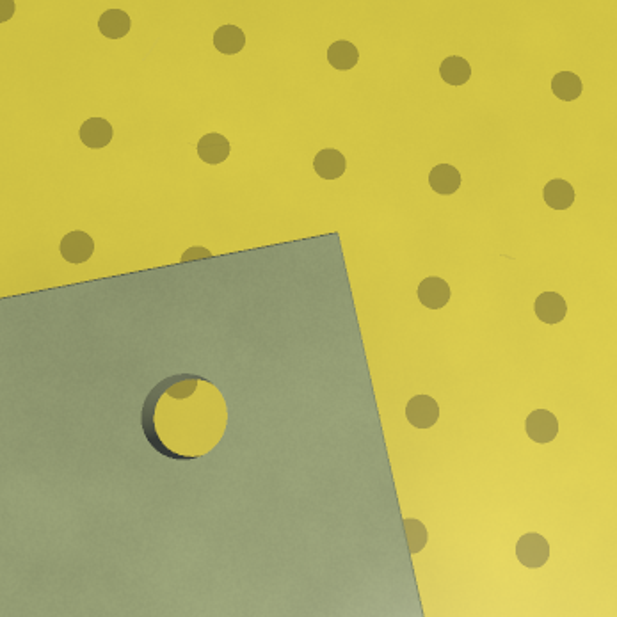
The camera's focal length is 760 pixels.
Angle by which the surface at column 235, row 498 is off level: 0°
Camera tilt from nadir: 10°
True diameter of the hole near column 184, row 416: 2 centimetres
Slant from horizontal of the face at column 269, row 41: 0°
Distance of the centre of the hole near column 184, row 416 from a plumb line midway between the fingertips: 3 centimetres
